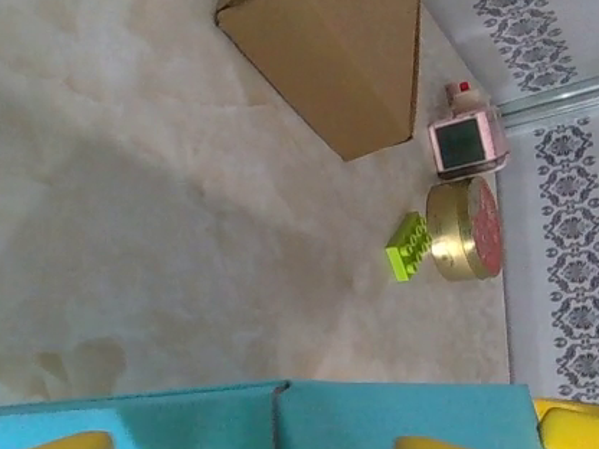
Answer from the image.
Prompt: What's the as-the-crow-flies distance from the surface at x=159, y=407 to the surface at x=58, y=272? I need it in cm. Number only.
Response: 12.1

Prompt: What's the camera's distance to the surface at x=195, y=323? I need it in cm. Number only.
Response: 26.5

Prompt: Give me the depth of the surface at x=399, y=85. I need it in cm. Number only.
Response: 39.1

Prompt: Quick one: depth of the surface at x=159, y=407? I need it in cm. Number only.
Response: 10.8

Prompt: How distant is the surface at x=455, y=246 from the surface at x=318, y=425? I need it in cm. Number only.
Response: 43.9

